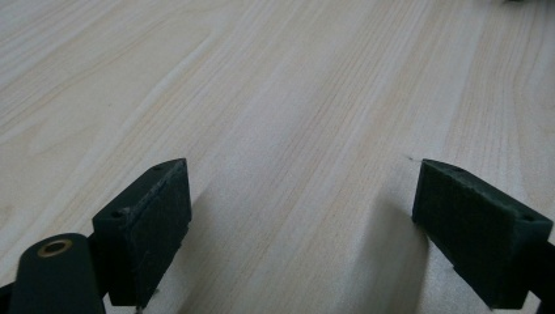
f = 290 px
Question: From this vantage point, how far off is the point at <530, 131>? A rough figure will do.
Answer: 0.12 metres

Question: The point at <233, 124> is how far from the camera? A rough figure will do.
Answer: 0.12 metres

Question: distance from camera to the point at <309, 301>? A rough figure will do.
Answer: 0.09 metres

